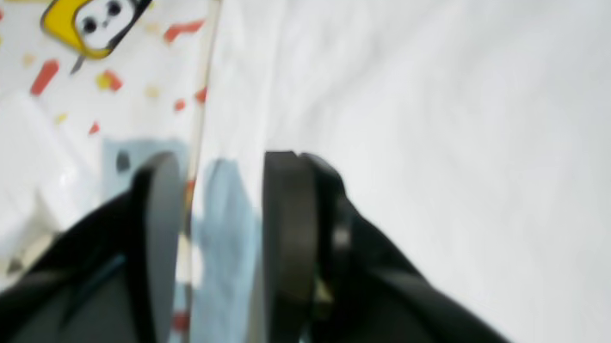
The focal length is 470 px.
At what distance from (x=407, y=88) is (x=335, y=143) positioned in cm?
4.1

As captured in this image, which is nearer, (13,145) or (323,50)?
(13,145)

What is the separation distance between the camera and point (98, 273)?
2.98 inches

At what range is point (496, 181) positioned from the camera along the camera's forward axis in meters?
0.21

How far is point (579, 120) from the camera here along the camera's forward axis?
0.22m

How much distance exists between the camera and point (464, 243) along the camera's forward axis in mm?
204

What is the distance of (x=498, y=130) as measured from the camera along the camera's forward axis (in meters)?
0.22

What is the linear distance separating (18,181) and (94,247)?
11.9cm

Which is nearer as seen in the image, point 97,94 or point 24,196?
point 24,196

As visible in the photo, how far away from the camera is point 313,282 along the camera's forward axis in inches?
3.47

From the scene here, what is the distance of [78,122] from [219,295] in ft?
0.35

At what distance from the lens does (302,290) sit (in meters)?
0.09

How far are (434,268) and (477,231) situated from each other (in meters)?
0.02

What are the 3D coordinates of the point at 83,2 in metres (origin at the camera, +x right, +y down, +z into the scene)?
(-0.113, -0.086, 0.231)

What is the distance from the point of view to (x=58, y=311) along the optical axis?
66 millimetres

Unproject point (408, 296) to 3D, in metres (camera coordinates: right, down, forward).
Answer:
(0.016, 0.020, 0.074)

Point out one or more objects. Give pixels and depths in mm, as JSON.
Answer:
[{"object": "white power adapter", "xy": [5, 171], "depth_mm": 172}, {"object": "yellow sticker", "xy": [97, 8], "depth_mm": 230}]
